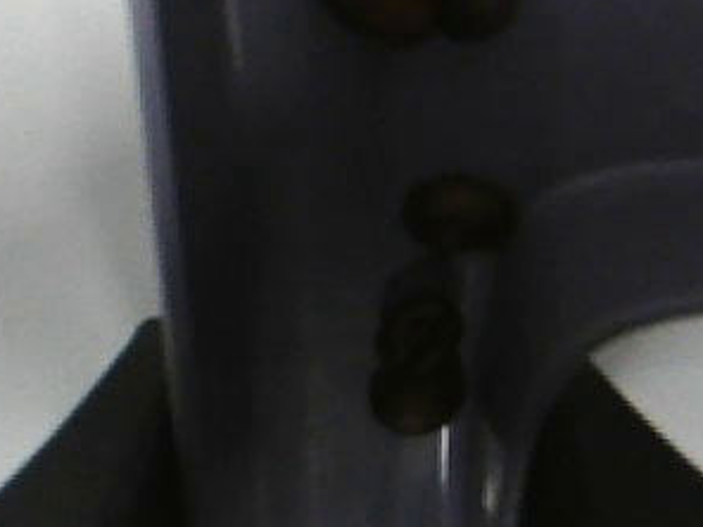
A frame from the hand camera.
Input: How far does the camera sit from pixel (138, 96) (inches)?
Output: 4.5 in
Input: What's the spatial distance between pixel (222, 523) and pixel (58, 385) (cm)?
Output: 2.3 cm
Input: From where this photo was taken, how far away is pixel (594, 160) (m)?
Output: 0.122 m
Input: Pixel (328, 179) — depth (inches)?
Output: 4.9 in
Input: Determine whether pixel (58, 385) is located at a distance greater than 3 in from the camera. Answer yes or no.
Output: Yes
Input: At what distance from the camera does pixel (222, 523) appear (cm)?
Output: 13.4 cm
